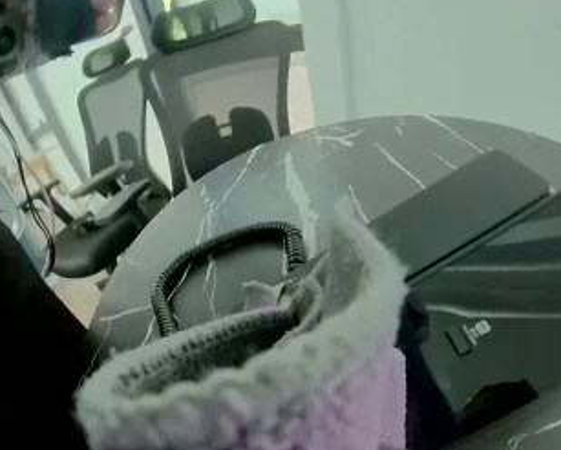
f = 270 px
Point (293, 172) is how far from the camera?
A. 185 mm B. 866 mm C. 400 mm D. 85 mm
C. 400 mm
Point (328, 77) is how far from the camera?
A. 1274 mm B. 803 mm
B. 803 mm
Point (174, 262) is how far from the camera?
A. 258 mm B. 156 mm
A. 258 mm
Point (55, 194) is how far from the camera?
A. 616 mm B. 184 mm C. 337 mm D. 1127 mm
D. 1127 mm
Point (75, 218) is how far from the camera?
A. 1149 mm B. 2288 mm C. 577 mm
A. 1149 mm
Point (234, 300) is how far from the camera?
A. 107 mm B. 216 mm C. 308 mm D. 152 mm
B. 216 mm
